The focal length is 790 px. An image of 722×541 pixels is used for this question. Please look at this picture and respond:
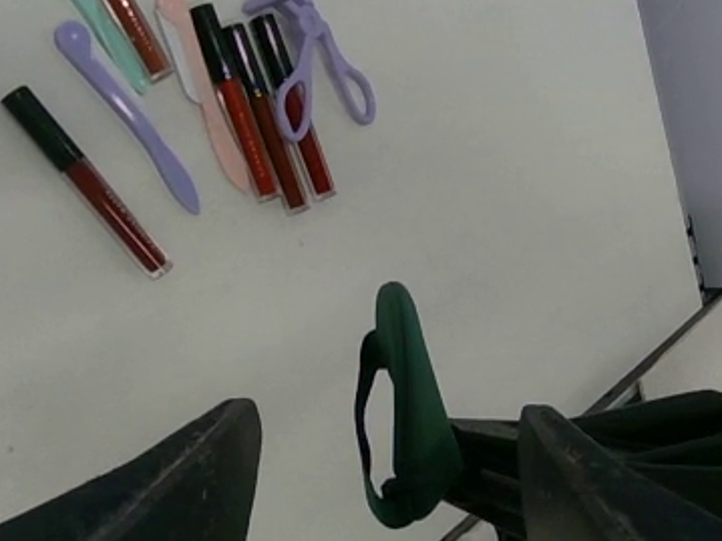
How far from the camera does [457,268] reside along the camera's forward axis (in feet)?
1.725

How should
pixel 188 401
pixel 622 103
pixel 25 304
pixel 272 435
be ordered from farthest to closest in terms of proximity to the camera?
pixel 622 103 → pixel 272 435 → pixel 188 401 → pixel 25 304

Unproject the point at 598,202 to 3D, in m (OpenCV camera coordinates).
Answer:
(0.191, -0.055, 0.627)

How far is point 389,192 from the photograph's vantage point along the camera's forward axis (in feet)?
1.611

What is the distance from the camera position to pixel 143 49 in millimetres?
391

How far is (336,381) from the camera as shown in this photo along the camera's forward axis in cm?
46.2

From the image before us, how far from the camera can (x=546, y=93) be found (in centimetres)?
58.9

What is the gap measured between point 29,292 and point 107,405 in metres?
0.063

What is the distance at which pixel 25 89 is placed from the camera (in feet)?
1.163

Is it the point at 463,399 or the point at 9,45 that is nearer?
the point at 9,45

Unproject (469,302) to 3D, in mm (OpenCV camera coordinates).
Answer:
(74, 22, 532)

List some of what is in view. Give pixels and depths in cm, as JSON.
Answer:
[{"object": "purple curler", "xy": [310, 55], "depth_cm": 44.1}]

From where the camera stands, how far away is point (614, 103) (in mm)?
643

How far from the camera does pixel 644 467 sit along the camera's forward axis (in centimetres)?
14.2

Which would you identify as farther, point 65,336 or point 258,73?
point 258,73

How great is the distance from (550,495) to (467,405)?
1.380ft

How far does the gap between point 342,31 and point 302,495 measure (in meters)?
0.271

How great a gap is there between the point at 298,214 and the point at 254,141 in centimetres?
4.9
